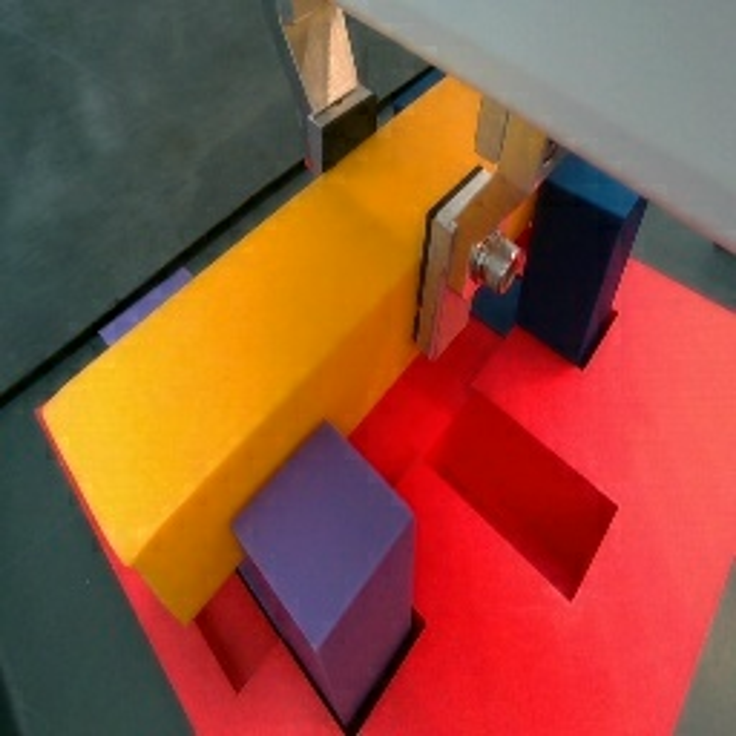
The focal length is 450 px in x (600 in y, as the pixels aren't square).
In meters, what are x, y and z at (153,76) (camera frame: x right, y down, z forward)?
(-0.145, -0.157, 0.315)

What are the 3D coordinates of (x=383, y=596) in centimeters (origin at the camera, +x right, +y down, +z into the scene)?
(0.6, 3.9, 10.4)

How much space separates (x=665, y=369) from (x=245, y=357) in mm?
170

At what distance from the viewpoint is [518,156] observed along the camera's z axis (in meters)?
0.095

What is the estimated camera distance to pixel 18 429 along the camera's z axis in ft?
0.858

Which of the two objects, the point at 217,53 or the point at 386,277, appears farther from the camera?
the point at 217,53

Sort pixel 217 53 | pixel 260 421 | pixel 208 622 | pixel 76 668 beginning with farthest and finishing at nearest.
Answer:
1. pixel 217 53
2. pixel 76 668
3. pixel 208 622
4. pixel 260 421

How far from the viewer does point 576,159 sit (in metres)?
0.161

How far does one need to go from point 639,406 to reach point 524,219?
0.071m

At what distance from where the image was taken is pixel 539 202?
0.164 metres

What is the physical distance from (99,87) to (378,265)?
0.933ft

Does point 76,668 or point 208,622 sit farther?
point 76,668

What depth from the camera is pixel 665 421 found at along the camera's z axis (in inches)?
6.66

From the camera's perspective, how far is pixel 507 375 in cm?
18.5

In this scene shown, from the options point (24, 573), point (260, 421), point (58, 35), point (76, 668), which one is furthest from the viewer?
point (58, 35)

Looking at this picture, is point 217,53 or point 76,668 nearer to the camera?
point 76,668

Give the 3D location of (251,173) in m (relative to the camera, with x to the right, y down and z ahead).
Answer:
(-0.084, -0.115, 0.348)

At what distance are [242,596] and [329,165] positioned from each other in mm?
113

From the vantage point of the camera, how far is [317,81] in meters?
0.124

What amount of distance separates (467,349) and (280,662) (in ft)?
0.414

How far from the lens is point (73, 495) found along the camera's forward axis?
236 millimetres

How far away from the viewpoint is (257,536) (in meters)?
0.098

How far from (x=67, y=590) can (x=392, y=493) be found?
0.190 meters
